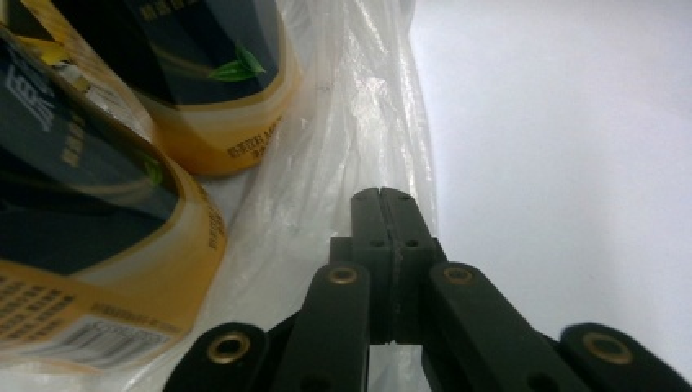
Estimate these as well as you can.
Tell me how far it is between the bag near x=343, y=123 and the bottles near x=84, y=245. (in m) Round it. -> Around 0.08 m.
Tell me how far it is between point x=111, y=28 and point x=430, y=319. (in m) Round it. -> Around 0.09 m.
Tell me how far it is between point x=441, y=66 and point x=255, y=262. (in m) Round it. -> Around 0.11 m.
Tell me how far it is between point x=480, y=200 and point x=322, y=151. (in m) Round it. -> Around 0.06 m.
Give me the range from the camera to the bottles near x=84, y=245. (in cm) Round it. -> 6 cm, roughly.
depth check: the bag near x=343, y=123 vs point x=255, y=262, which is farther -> The bag near x=343, y=123, by depth.
